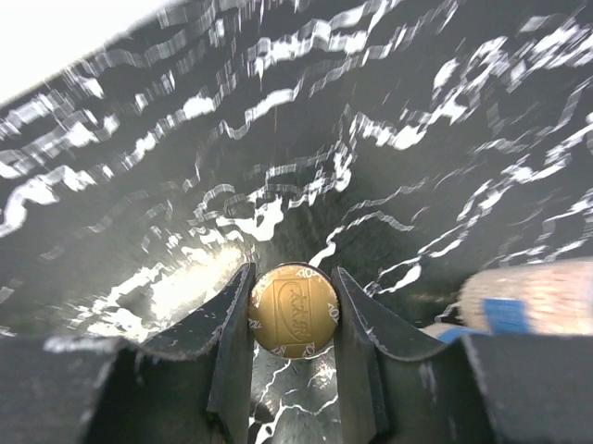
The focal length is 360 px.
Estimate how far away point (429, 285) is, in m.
0.304
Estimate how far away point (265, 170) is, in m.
0.322
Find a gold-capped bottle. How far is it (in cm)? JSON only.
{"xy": [293, 302], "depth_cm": 10.8}
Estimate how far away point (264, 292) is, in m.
0.110
